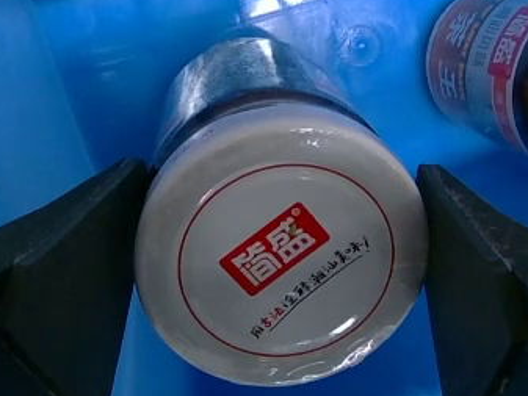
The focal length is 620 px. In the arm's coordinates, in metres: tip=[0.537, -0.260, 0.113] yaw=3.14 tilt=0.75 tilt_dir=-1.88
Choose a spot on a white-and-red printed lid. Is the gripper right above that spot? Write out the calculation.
White-and-red printed lid: at (281, 257)
Going straight down, the gripper lands at: (281, 176)
Offset right in the picture ≈ -0.007 m
Offset up in the picture ≈ -0.007 m
Picture right, in the arm's axes = (cos(yaw), sin(yaw)) = (cos(3.14), sin(3.14)) = (-1.000, 0.002)
Picture up, in the arm's axes = (-sin(yaw), cos(yaw)) = (-0.002, -1.000)
Move = offset right × picture right + offset up × picture up = -0.007 × (-1.000, 0.002) + (-0.007) × (-0.002, -1.000) = (0.007, 0.007) m
New position = tip + move = (0.537, -0.260) + (0.007, 0.007) = (0.544, -0.253) m
Length of the move = √(0.007² + 0.007²) = 0.010 m
Lined up (within 0.02 m)? 0.010 < 0.02, so yes
